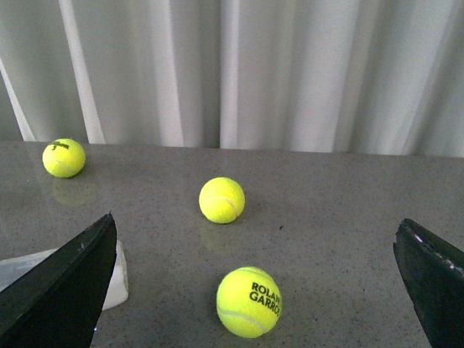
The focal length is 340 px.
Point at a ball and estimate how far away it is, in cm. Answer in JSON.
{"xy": [249, 299], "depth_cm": 32.1}
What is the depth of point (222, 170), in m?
0.64
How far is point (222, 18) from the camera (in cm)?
57.5
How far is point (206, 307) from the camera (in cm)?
38.2
